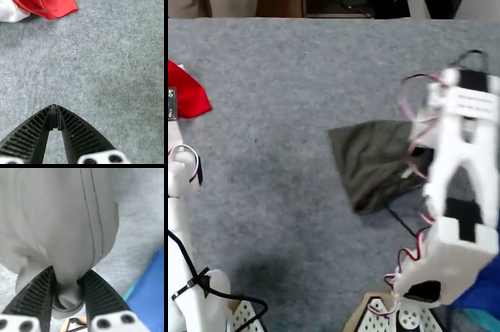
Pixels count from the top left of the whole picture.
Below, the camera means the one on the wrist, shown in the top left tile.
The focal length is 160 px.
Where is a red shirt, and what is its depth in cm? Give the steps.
Location: (48, 6)
Opposite edges: (23, 9), (78, 9)
Span in the image = 78 - 23 = 55 px
Physical span ≈ 7.9 cm
Depth = focal length × physical span / span in the image = 160 × 7.9 / 55 = 23.0 cm
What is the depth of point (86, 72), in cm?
22.9
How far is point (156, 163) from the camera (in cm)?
20.4
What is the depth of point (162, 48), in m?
0.220
